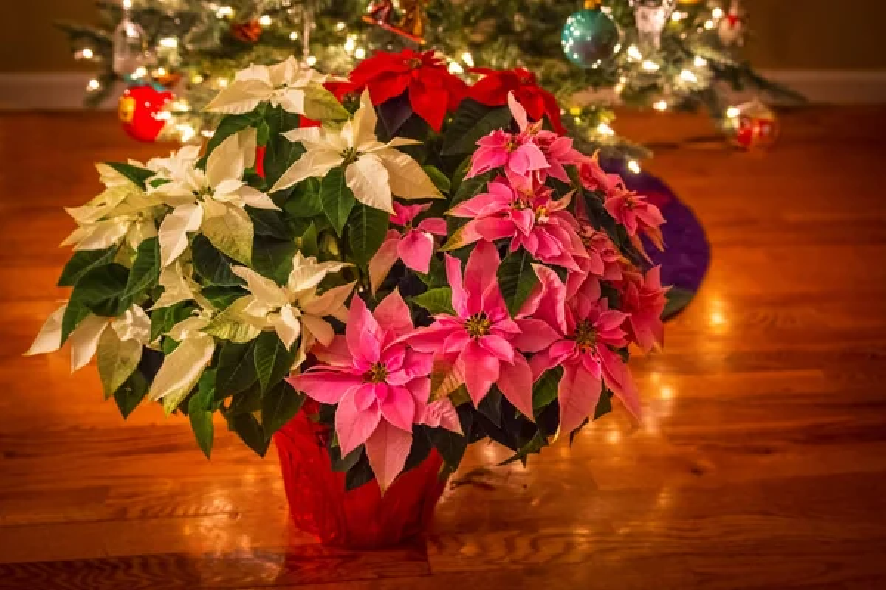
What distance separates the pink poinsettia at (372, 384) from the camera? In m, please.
1.33
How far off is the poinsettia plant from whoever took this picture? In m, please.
1.36
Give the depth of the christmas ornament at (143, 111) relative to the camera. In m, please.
2.19
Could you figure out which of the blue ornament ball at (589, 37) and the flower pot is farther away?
blue ornament ball
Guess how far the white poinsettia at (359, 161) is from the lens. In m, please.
1.33
